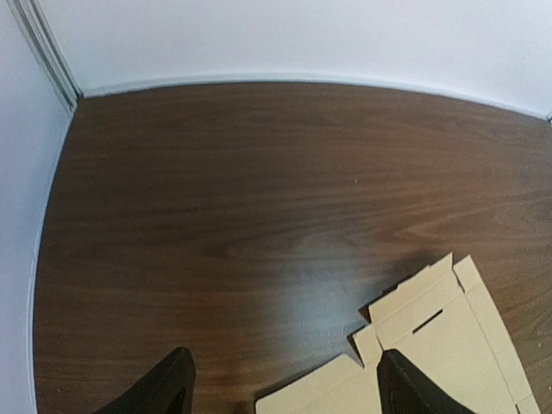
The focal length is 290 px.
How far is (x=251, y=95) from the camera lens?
38.6 centimetres

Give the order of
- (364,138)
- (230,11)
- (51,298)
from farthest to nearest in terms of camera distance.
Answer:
(364,138)
(230,11)
(51,298)

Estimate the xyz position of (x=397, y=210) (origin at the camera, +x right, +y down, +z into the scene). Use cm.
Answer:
(14.4, -0.7, 34.9)

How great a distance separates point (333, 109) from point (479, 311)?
1.131 ft

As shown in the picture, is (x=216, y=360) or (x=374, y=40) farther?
(x=374, y=40)

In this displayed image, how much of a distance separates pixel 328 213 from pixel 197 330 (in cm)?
19.1

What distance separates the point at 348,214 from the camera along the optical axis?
333mm

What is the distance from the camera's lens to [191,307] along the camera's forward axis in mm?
272

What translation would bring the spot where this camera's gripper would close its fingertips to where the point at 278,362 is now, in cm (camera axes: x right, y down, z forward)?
(-0.6, 9.2, 17.0)

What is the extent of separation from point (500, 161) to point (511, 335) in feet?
1.057

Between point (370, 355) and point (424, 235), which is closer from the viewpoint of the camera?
point (370, 355)

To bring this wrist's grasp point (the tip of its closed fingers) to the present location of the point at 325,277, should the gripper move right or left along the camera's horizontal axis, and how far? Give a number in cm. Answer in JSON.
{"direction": "right", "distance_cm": 4.4}

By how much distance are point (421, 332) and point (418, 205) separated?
0.165m

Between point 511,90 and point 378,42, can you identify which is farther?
point 511,90

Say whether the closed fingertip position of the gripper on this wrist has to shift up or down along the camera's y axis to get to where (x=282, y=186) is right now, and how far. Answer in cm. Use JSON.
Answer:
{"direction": "up", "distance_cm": 8.6}

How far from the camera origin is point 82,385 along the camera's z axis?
215 mm

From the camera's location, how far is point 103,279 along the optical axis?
26.3 centimetres

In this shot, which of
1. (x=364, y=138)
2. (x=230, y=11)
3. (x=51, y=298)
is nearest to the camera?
(x=51, y=298)

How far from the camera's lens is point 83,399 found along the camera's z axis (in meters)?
0.209

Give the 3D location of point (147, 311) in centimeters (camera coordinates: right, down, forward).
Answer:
(-13.7, 9.7, 26.2)

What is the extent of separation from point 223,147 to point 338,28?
0.227m

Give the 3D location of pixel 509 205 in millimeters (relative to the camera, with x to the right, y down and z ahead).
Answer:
(400, -18, 408)

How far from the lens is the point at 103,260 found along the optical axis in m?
0.270

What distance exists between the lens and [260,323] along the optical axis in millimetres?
276

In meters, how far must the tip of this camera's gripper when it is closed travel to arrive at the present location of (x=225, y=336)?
0.195

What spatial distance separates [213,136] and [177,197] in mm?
94

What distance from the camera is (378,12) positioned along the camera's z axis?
0.313m
